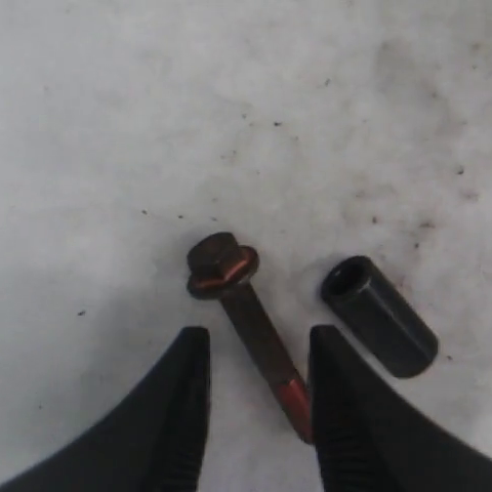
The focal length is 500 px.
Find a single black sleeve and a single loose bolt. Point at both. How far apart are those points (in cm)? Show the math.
Single black sleeve: pixel (378, 319), depth ≈ 13.5 cm
Single loose bolt: pixel (241, 297), depth ≈ 13.0 cm
Offset in the image plane ≈ 3.7 cm
Depth offset = 13.5 - 13.0 = 0.5 cm
Total distance = √(offset in the image plane² + depth offset²) = √(3.7² + 0.5²) = 3.7 cm
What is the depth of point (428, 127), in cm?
13.7
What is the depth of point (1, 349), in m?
0.136
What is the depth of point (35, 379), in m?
0.140
